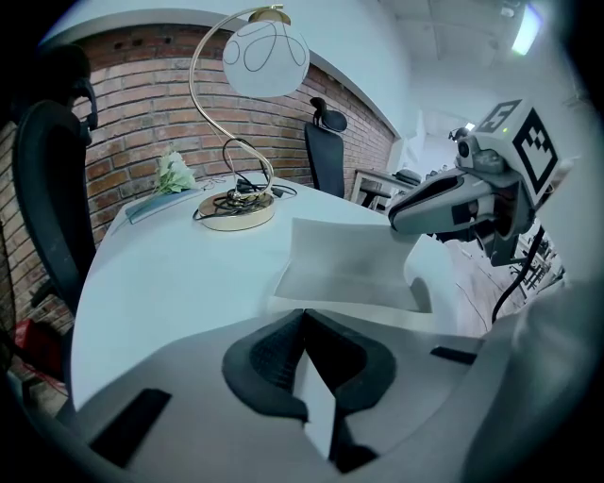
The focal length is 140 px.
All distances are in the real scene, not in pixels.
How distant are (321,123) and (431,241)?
79.8cm

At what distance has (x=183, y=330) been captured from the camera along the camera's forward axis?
8.9cm

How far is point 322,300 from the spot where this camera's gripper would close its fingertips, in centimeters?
3.0

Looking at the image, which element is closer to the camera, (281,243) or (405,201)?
(405,201)

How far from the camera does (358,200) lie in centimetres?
175.9

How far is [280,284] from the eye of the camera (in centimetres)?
14.8

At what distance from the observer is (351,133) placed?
1.117 m

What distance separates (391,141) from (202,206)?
2947mm

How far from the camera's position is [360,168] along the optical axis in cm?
153.5

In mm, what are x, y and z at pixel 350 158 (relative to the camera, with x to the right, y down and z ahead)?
(477, -862, 1302)

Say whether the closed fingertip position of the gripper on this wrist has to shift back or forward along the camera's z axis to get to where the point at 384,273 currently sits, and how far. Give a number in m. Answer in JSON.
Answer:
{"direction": "forward", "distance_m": 0.046}

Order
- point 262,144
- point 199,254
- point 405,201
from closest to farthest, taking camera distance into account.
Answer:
point 405,201, point 199,254, point 262,144

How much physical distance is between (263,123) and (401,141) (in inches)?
104.10

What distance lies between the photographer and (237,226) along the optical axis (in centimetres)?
22.1

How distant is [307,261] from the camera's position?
16.7 centimetres

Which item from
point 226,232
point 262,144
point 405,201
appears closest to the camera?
point 405,201

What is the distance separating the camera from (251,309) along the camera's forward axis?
0.120m

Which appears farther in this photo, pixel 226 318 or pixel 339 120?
pixel 339 120

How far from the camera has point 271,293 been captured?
0.137 m

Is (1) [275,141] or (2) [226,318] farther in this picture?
(1) [275,141]

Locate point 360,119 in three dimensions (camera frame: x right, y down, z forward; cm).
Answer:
(55.3, -121.5, 109.8)

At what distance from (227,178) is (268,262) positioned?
0.533 m

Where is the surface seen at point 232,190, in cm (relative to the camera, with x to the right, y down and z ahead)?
(-14.1, -10.1, 25.4)

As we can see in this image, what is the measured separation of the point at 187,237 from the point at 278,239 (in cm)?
15.5

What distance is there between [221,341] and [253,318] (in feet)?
0.135

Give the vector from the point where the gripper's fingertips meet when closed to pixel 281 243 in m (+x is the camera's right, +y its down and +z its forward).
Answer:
(-0.041, -0.050, 0.098)

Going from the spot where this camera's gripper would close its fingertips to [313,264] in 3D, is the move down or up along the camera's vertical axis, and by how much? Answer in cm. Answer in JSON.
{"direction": "up", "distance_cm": 2.6}
